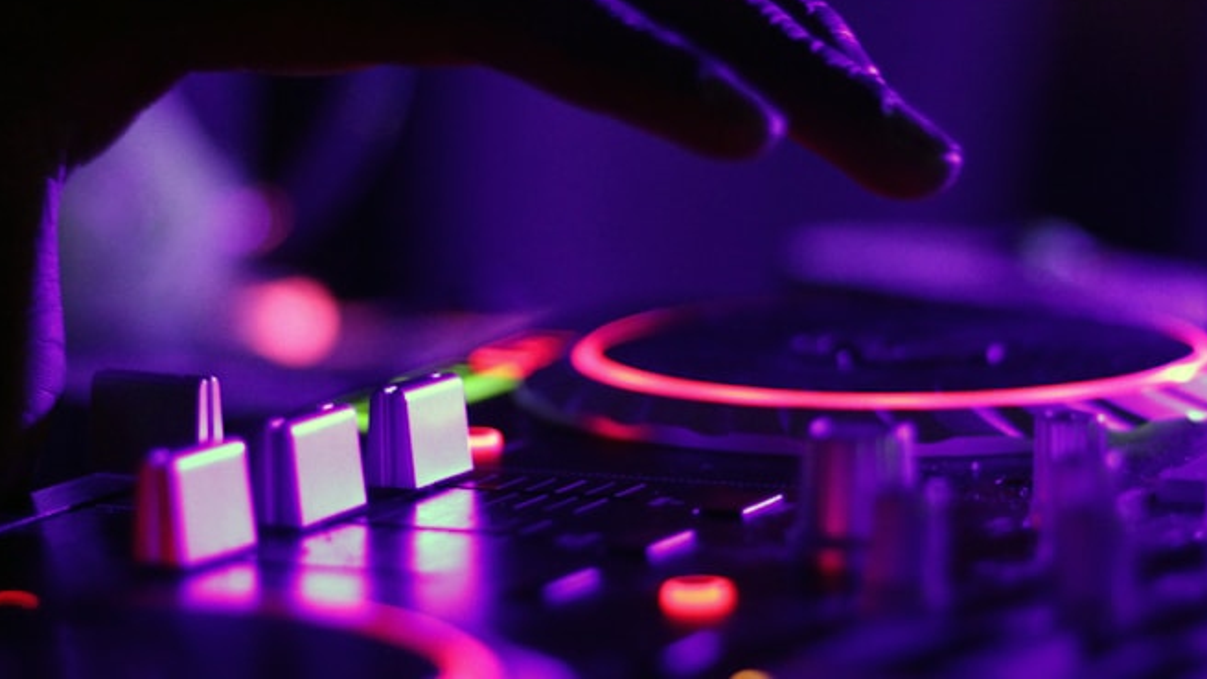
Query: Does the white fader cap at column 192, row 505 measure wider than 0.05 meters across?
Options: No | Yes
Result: No
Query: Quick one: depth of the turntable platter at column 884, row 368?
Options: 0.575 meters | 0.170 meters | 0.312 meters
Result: 0.575 meters
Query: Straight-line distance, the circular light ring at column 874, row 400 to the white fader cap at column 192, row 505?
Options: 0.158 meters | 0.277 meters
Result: 0.158 meters
